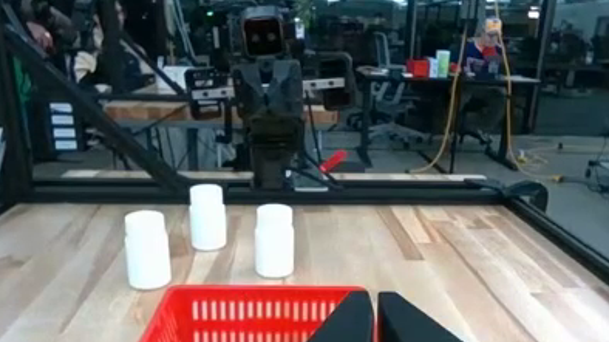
Is the target, the red basket located at (224,336), left or right of where the fingers are?
Answer: Left, that's it.
What is the depth gap between the gripper fingertips and the red basket located at (224,336), along the approach direction only?
Answer: The red basket located at (224,336) is 9.4 inches ahead.
How much higher or lower than the tool line is the red basket located at (224,336), as seen by the wrist camera?
Answer: That's 6.0 inches down, gripper frame.
